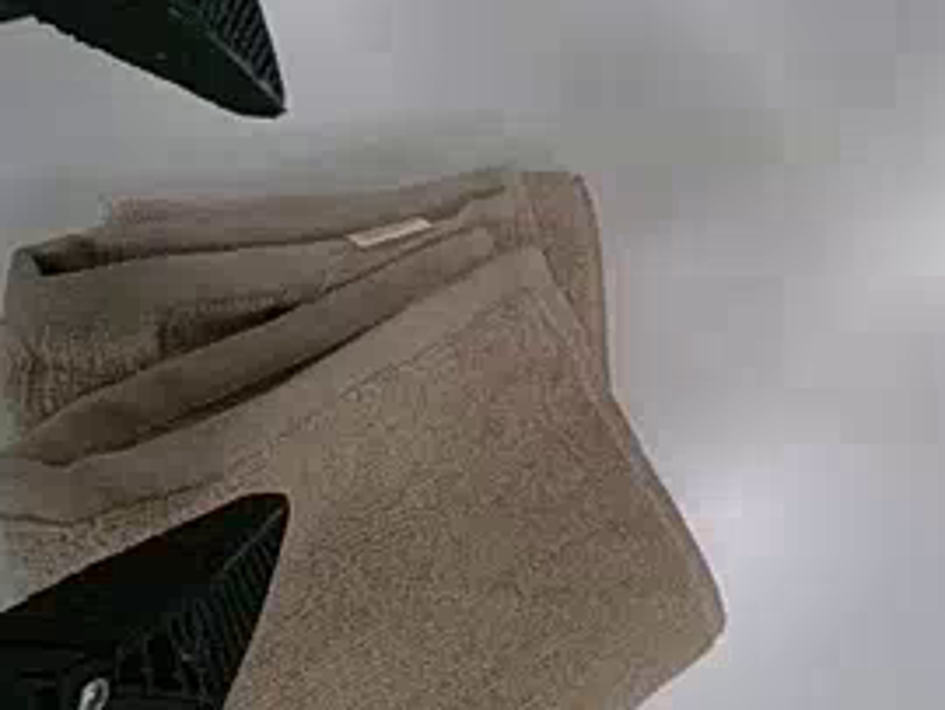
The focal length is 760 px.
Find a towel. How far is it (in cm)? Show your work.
Position in the image: (446, 463)
Edges: (0, 496), (631, 438)
Span in pixels = sqrt((631 - 0)^2 + (496 - 438)^2) = 634 px
Actual span: about 19.6 cm
Depth = focal length * actual span / span in pixels = 760 * 19.6 / 634 = 23.5 cm
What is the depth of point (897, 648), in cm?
42.7
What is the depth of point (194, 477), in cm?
20.9
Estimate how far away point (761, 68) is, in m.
0.407
